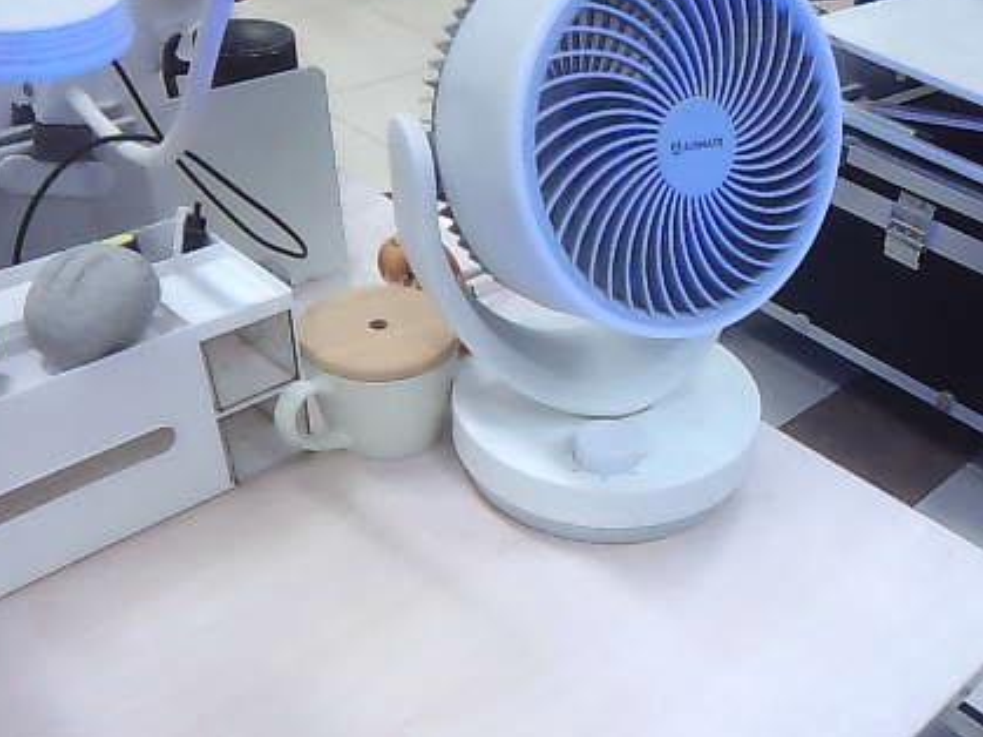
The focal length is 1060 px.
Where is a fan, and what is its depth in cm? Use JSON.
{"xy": [634, 149], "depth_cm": 52.4}
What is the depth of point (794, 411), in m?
2.034
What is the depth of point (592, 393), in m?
0.668
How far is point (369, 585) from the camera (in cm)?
63.0
